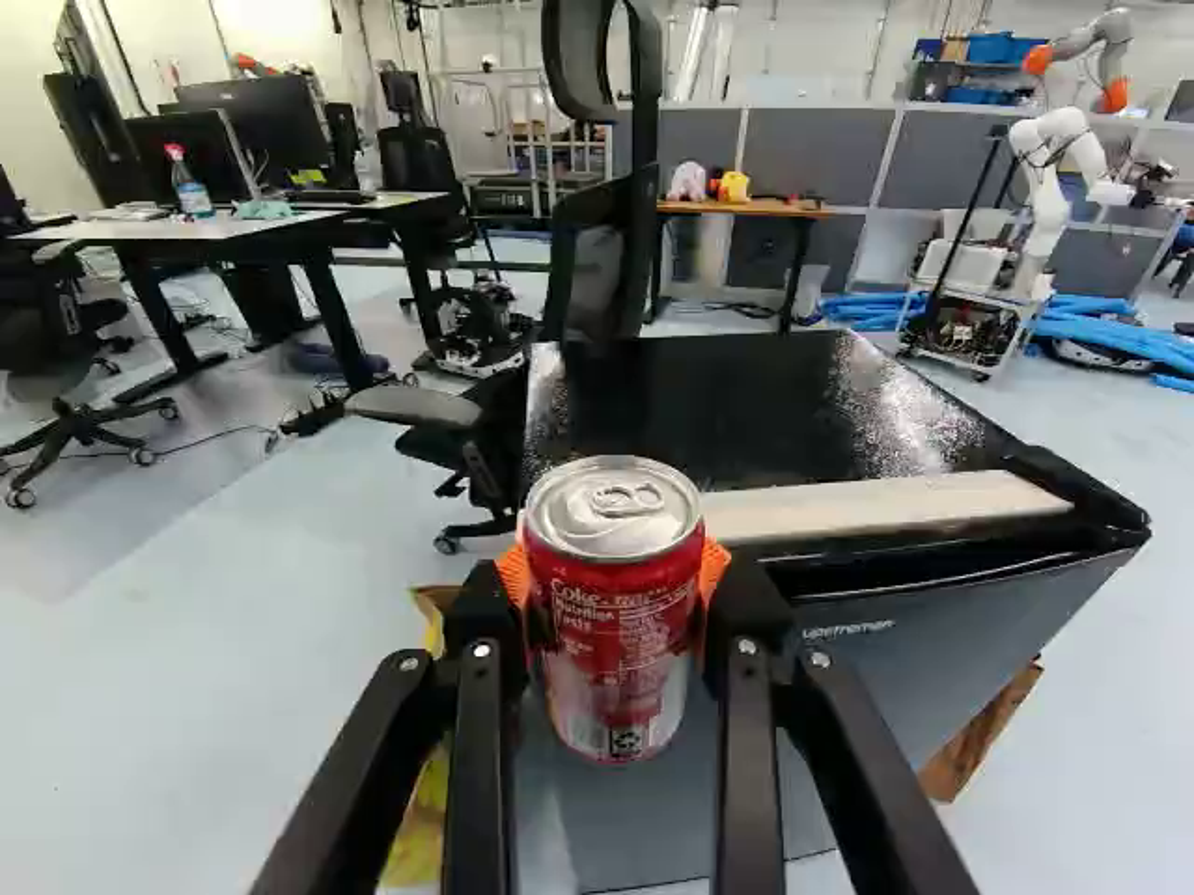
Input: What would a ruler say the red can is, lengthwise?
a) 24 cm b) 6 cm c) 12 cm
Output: c)
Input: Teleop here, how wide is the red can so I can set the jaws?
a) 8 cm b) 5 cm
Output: b)
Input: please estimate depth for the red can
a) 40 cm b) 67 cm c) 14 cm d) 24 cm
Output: c)
